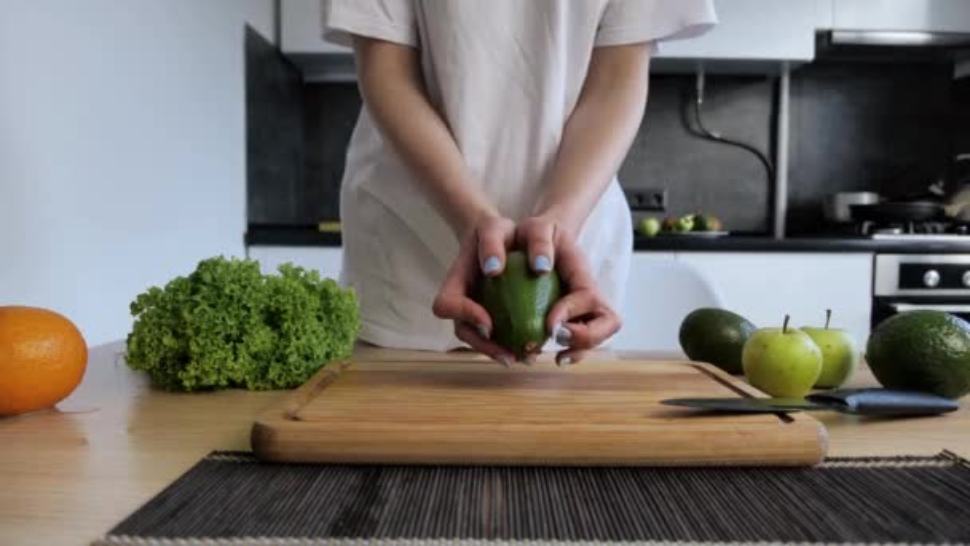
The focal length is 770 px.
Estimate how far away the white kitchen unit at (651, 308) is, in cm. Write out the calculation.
Endpoints: (657, 254), (657, 350)
Physical size ≈ 17.8 cm
Apparent size = 350 - 254 = 96 px
Distance = focal length × physical size / apparent size = 770 × 17.8 / 96 = 142.8 cm
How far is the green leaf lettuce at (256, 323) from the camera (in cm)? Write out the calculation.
Endpoints: (131, 323), (358, 323)
Physical size ≈ 21.5 cm
Apparent size = 358 - 131 = 227 px
Distance = focal length × physical size / apparent size = 770 × 21.5 / 227 = 72.9 cm
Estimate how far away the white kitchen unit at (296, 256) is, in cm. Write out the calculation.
Endpoints: (247, 256), (342, 258)
Physical size ≈ 26.9 cm
Apparent size = √((342 - 247)² + (258 - 256)²) = 95 px
Distance = focal length × physical size / apparent size = 770 × 26.9 / 95 = 218.0 cm
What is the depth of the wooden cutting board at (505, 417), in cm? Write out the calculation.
Endpoints: (251, 425), (827, 432)
Physical size ≈ 38.1 cm
Apparent size = √((827 - 251)² + (432 - 425)²) = 576 px
Distance = focal length × physical size / apparent size = 770 × 38.1 / 576 = 50.9 cm
